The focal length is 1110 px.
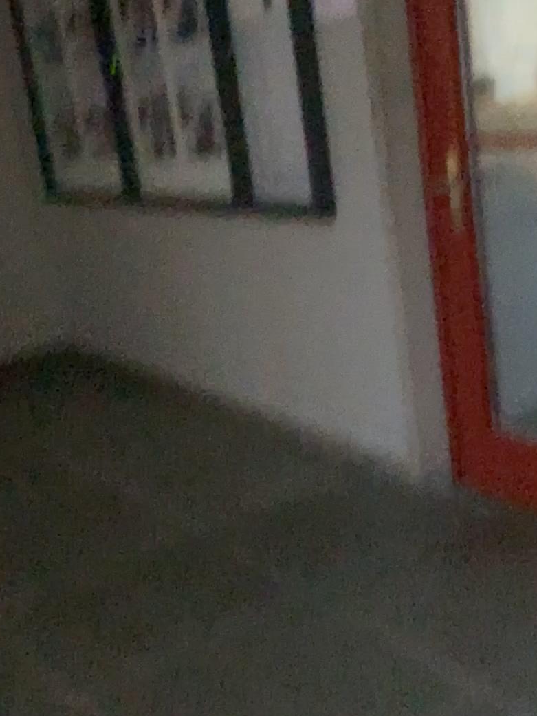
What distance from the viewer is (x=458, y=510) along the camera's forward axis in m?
3.42

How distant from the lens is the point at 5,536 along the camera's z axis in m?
3.77

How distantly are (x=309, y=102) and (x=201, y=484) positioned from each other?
1400 millimetres

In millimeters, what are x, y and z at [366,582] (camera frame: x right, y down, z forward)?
(271, 620, 3064)

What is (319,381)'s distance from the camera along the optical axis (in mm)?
3977

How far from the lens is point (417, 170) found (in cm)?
328

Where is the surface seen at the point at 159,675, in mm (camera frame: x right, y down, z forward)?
(-264, 774, 2737)

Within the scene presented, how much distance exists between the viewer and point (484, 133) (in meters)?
3.20

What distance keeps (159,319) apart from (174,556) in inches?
69.8

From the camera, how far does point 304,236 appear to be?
3848 mm

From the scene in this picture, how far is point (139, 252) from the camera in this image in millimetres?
4983

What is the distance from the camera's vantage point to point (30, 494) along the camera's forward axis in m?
4.13

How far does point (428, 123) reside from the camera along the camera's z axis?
3234mm

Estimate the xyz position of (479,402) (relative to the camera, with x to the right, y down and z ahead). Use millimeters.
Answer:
(651, 136, 3392)
